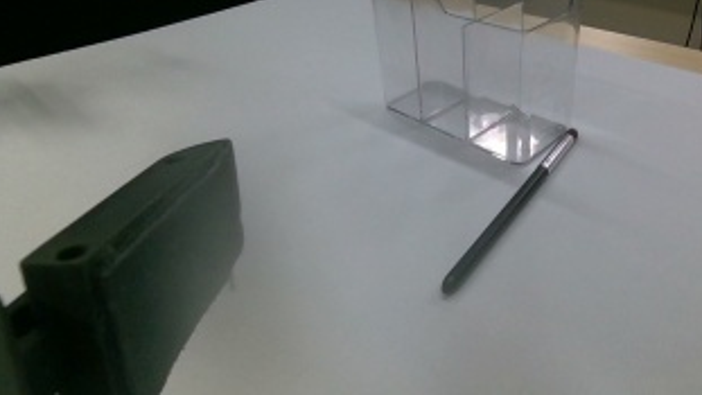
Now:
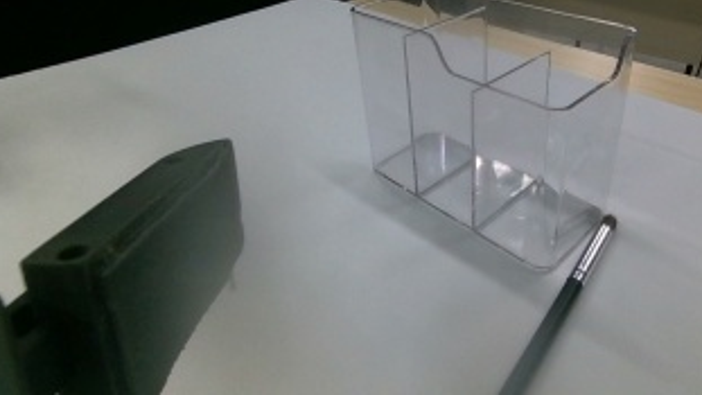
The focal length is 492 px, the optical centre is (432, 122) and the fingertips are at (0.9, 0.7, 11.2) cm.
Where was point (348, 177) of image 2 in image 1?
[366, 113]
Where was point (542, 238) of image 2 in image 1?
[519, 144]
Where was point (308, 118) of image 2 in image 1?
[328, 75]
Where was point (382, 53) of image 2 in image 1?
[394, 5]
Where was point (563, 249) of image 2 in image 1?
[535, 151]
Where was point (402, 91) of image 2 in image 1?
[410, 36]
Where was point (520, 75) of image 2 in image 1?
[501, 18]
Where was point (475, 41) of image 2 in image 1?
out of view
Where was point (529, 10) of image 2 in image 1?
out of view
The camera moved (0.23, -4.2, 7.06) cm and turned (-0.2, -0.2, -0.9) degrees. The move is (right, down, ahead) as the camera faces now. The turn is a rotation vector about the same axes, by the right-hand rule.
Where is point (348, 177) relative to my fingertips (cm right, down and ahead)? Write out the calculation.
Same point in image 1: (366, 113)
Lens distortion: small
Without the rotation = (366, 113) rotated by (0.2, 0.2, 0.9) degrees = (368, 110)
Shift in y = 110 - 177 = -67 px
Pixels from centre = 110 - 122 = -12 px
Depth = (focal length · move down - pixels from centre · move ahead) / shift = (492 · (-4.2) - (-12) · 7.06) / (-67) = (-2066.4 - (-84.72)) / (-67) = -1981.68 / (-67) = 29.6 cm
Right of the camera = (x - centre x) · depth / focal length = (348 - 432) · 29.6 / 492 = -5.1 cm
Down from the camera = (y - centre y) · depth / focal length = (177 - 122) · 29.6 / 492 = 3.3 cm
From the fingertips = (right, down, depth) - fingertips = (-5.1, 3.3, 29.6) - (0.9, 0.7, 11.2) = (-6.0, 2.6, 18.4) cm
Is that point where the fingertips would close? no
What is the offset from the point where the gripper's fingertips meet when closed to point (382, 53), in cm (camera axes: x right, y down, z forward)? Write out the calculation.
Same point in image 1: (394, 5)
Lens distortion: small
Without the rotation = (394, 5) rotated by (0.2, 0.2, 0.9) degrees = (398, 3)
Shift in y = 3 - 53 = -50 px
Pixels from centre = 3 - 122 = -119 px
Depth = (focal length · move down - pixels from centre · move ahead) / shift = (492 · (-4.2) - (-119) · 7.06) / (-50) = (-2066.4 - (-840.14)) / (-50) = -1226.26 / (-50) = 24.5 cm
Right of the camera = (x - centre x) · depth / focal length = (382 - 432) · 24.5 / 492 = -2.5 cm
Down from the camera = (y - centre y) · depth / focal length = (53 - 122) · 24.5 / 492 = -3.4 cm
From the fingertips = (right, down, depth) - fingertips = (-2.5, -3.4, 24.5) - (0.9, 0.7, 11.2) = (-3.4, -4.1, 13.3) cm
Is that point where the fingertips would close? no
